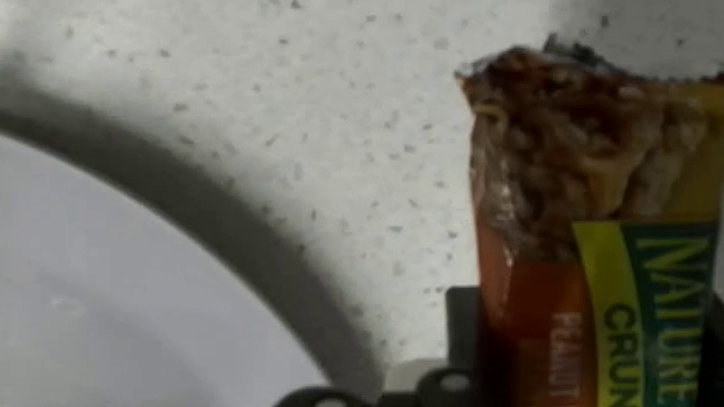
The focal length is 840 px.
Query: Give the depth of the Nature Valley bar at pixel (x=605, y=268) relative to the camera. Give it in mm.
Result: 133 millimeters
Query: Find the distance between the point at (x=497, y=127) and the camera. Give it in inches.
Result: 5.2 inches
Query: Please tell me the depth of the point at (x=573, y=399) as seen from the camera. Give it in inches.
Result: 5.4 inches
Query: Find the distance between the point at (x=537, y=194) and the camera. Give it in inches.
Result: 5.2 inches
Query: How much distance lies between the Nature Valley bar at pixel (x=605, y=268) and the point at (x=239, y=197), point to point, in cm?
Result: 10.1 centimeters
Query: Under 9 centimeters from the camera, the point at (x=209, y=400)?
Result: no
